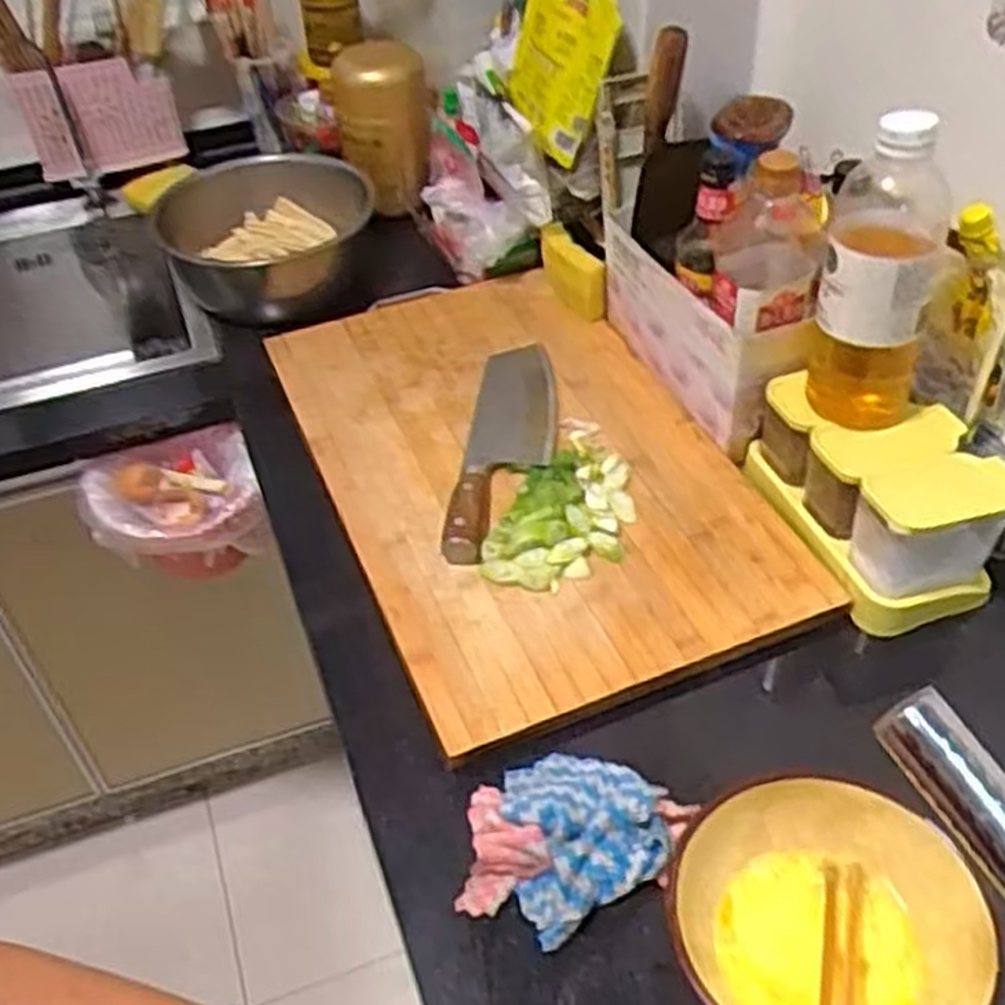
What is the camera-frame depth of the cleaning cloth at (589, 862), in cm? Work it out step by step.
Edge pixels: (473, 793), (661, 881)
Actual size parallel to the image plane ≈ 13.6 cm
Apparent size = √((661 - 473)² + (881 - 793)²) = 208 px
Focal length ≈ 1040 px
Distance = focal length · actual size / apparent size = 1040 · 13.6 / 208 = 68.0 cm
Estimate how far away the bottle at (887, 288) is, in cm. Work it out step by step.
Edge pixels: (911, 110), (855, 429)
Actual size parallel to the image plane ≈ 24.6 cm
Apparent size = √((911 - 855)² + (429 - 110)²) = 324 px
Distance = focal length · actual size / apparent size = 1040 · 24.6 / 324 = 79.0 cm
